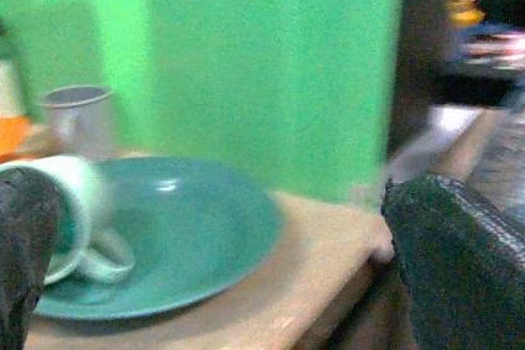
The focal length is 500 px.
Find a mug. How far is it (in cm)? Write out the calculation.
Pixel: (78, 108)
Edge pixels: (49, 126), (113, 120)
Apparent size = √((113 − 49)² + (126 − 120)²) = 64 px
Real size ≈ 6.8 cm
Distance from the camera = focal length × real size ÷ apparent size = 500 × 6.8 ÷ 64 = 53.1 cm
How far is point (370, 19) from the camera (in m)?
0.352
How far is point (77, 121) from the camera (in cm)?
51.1
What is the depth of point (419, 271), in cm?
8.8
